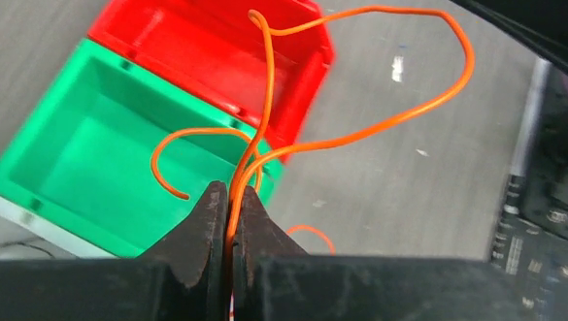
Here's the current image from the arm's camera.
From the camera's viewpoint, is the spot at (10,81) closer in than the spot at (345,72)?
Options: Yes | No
Yes
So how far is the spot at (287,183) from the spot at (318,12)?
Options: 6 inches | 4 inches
6 inches
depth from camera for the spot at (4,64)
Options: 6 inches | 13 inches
13 inches
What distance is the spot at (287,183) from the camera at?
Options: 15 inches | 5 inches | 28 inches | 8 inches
15 inches
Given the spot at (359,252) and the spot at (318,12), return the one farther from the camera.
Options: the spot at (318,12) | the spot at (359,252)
the spot at (359,252)
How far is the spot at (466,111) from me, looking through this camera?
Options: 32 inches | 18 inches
18 inches
